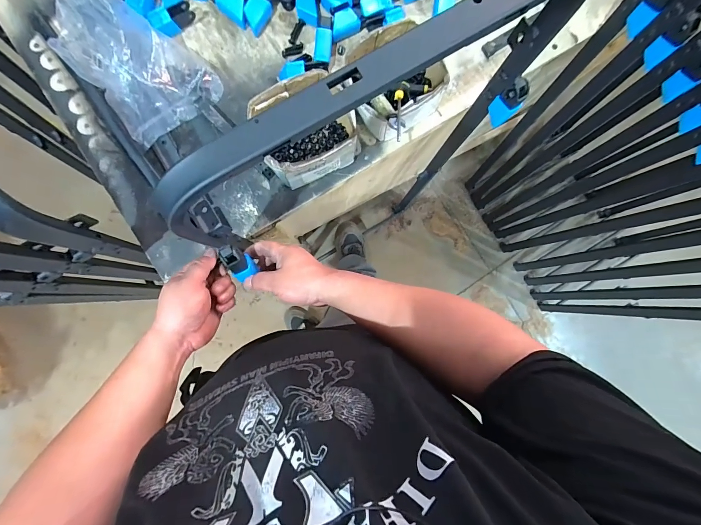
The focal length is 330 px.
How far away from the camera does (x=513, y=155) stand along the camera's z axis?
1.11 m

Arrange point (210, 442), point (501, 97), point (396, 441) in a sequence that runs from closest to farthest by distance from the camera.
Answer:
point (396, 441)
point (210, 442)
point (501, 97)

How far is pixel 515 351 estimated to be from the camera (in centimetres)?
31.1

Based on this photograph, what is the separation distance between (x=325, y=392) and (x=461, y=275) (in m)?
1.31

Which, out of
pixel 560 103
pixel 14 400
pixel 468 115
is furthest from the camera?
pixel 14 400

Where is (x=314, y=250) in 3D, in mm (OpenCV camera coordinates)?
(-151, -50, 1361)

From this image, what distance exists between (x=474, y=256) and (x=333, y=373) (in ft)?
4.34

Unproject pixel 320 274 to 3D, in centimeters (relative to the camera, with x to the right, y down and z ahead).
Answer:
(-3.9, 1.6, 42.7)

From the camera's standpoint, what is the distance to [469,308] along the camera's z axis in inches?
13.50

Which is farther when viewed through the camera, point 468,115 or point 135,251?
point 468,115

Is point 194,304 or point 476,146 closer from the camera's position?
point 194,304

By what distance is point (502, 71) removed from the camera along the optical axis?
49.3cm

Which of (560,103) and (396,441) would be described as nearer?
(396,441)

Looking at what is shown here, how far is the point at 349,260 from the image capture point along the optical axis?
1.23m

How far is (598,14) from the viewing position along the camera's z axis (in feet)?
2.25

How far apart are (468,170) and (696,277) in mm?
891

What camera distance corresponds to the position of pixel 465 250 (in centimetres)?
147.7

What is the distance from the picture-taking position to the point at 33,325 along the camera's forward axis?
4.279 feet

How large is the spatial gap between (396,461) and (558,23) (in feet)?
1.64

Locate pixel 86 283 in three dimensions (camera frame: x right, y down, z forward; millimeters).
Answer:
(-429, 33, 529)

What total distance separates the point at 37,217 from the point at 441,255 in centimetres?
133.8

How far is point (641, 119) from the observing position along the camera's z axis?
69.8cm

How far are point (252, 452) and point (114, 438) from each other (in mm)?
179
